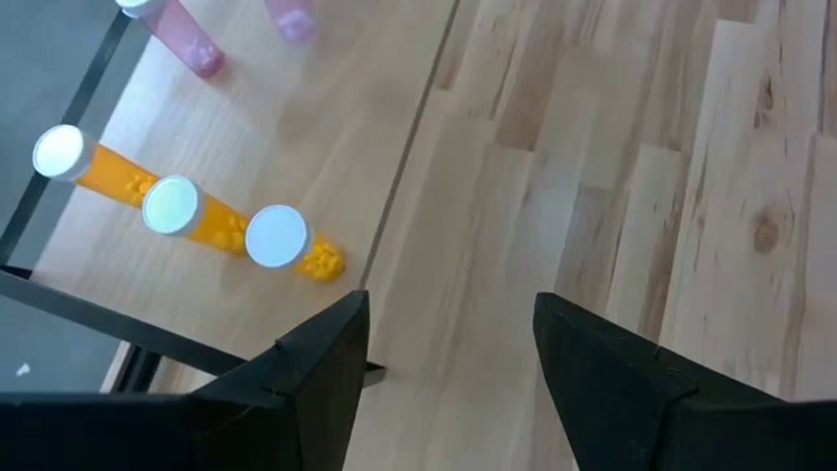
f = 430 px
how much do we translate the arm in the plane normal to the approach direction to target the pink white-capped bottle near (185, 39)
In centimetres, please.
Left: 15.0 cm, up: 8.2 cm
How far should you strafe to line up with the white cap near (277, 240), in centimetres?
Left: 6.8 cm
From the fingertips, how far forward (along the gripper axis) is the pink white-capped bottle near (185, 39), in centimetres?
17.6 cm
